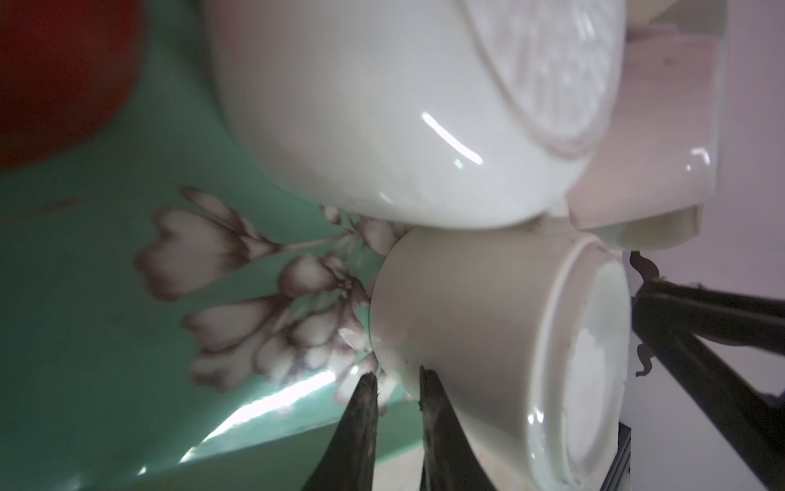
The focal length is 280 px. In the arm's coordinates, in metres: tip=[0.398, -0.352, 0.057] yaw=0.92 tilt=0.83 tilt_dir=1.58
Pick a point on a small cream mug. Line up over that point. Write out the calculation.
Small cream mug: pixel (501, 340)
Where the gripper would land: (342, 356)
Offset right in the picture: about 0.012 m
Offset up in the picture: about 0.022 m
Picture right, in the arm's axes = (cos(yaw), sin(yaw)) = (cos(0.92), sin(0.92)) = (0.606, 0.796)
Picture up, in the arm's axes = (-sin(yaw), cos(yaw)) = (-0.796, 0.606)
Move = offset right * picture right + offset up * picture up = 0.012 * (0.606, 0.796) + 0.022 * (-0.796, 0.606) = (-0.010, 0.023) m
Goal = tip + move = (0.398, -0.352) + (-0.010, 0.023) = (0.388, -0.329) m
Distance to move = sqrt((-0.010)^2 + 0.023^2) = 0.025 m
Already lined up (within 0.02 m)? 0.025 >= 0.02, so no
